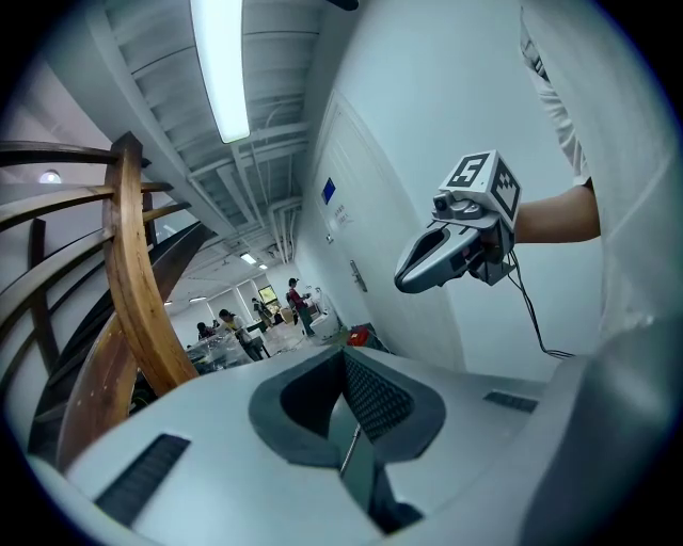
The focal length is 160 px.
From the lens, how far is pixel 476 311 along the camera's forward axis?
0.608 metres

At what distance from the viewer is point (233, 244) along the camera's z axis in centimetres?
338.3

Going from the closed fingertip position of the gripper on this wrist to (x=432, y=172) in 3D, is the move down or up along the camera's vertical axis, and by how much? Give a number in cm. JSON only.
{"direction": "up", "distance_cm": 44.2}

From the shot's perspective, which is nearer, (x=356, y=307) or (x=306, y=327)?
(x=356, y=307)

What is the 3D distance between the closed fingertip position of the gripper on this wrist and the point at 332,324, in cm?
379.1

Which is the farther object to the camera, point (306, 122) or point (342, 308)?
point (342, 308)

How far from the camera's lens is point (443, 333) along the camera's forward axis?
86.2 centimetres

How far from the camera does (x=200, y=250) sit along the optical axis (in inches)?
86.34

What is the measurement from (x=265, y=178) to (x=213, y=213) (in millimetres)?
743

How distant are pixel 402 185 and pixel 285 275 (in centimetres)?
483.8

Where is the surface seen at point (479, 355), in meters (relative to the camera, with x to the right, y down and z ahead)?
(0.751, 0.470, 0.653)

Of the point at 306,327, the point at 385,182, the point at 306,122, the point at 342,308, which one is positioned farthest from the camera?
the point at 306,327

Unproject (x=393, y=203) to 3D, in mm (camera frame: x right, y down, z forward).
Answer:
(274, -355, 798)

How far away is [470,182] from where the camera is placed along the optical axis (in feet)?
0.474

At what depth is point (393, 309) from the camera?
1300 mm

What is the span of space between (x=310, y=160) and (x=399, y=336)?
1897mm

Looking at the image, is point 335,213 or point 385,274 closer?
point 385,274

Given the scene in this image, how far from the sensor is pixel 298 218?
2819 millimetres

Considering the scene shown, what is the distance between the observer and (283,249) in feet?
13.568

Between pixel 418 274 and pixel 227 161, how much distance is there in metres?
1.620

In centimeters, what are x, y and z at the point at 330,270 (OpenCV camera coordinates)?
(-17.8, 0.9, 248.1)

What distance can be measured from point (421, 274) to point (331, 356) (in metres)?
0.124

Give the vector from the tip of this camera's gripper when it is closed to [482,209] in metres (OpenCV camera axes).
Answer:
(0.149, -0.121, 0.029)

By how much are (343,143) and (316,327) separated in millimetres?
3612

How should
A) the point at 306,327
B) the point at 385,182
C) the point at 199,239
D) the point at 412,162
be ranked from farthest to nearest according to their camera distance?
the point at 306,327 > the point at 199,239 > the point at 385,182 > the point at 412,162

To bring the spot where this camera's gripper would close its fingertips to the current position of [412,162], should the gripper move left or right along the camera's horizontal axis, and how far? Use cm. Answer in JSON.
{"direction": "right", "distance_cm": 29.6}

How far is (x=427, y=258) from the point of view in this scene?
0.168m
